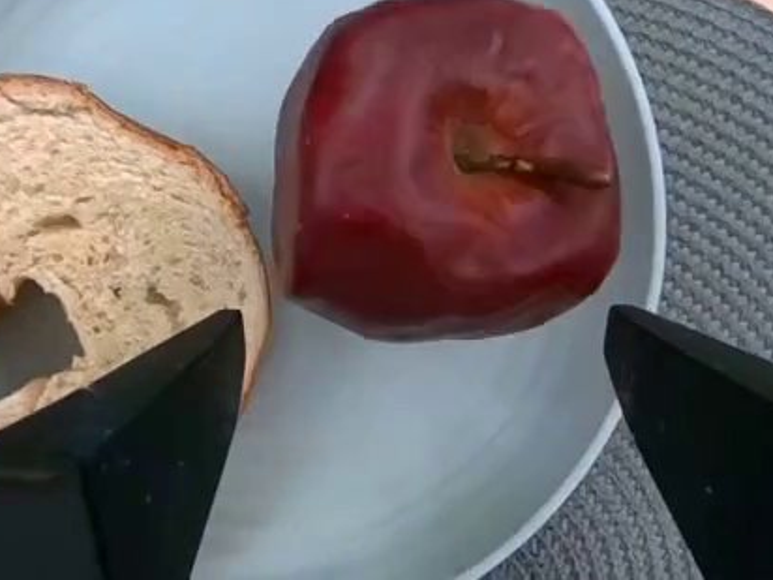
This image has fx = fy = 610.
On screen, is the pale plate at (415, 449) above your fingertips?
no

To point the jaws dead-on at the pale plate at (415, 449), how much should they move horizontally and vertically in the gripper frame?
0.4 cm to the right, then 5.2 cm down

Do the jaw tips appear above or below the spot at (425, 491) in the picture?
above

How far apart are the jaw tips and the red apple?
around 2.9 cm

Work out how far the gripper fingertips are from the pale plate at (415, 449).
around 6.2 cm

